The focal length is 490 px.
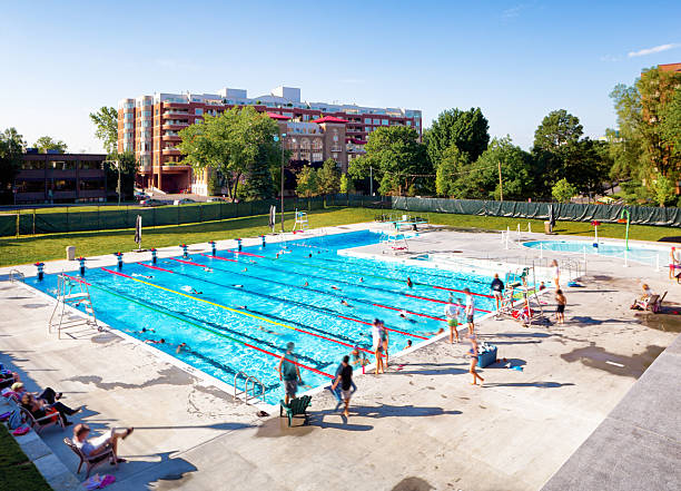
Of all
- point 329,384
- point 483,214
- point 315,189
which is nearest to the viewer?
point 329,384

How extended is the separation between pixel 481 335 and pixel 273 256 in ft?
65.2

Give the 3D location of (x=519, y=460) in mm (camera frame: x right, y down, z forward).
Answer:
(3128, 3762, 8523)

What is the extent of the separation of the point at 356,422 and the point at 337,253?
80.7ft

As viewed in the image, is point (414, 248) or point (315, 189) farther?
point (315, 189)

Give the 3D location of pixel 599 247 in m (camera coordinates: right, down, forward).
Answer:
(19.41, 0.17, 36.50)

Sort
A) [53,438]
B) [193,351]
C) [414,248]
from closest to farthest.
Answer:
[53,438] → [193,351] → [414,248]

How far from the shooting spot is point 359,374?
12.8m

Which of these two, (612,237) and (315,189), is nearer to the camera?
(612,237)

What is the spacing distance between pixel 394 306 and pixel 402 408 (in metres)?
10.8

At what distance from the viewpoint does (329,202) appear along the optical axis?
64312mm

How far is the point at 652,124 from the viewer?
5688 centimetres

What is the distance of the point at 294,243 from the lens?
39281 mm

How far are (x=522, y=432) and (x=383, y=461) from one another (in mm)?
2962

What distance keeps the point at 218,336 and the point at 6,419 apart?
26.5 feet

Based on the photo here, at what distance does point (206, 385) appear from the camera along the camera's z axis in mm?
12164

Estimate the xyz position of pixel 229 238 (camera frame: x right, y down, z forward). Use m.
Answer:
(-9.27, -0.56, 40.75)

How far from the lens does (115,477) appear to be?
812cm

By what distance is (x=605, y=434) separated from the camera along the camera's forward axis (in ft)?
28.8

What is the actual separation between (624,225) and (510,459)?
144 ft

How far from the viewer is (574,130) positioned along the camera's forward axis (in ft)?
251

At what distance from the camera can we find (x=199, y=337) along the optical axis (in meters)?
17.6

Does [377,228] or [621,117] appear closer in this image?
[377,228]
